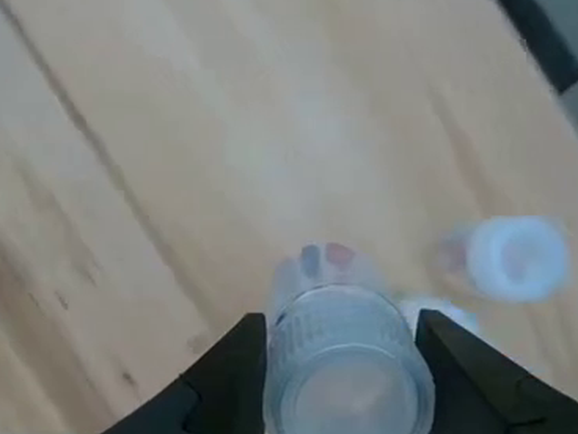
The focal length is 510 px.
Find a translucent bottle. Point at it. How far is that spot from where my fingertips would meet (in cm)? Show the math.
Where the fingertips would meet: pixel (328, 335), depth ≈ 10.9 cm
Translucent bottle: pixel (349, 389), depth ≈ 8.5 cm
Ahead = object depth - fingertip depth = 8.5 - 10.9 = -2.4 cm
Right of the fingertips ≈ 0.1 cm
Down from the fingertips ≈ 0.5 cm
Straight-line distance = sqrt(ahead^2 + right^2 + down^2) = sqrt((-2.4)^2 + 0.1^2 + 0.5^2) = 2.5 cm
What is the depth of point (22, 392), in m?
0.38
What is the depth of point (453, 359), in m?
0.08
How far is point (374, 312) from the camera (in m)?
0.09
